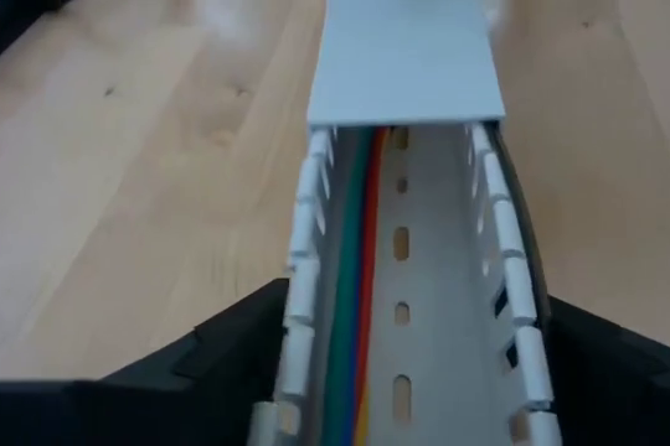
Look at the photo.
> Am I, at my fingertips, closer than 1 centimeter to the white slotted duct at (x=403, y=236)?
nope
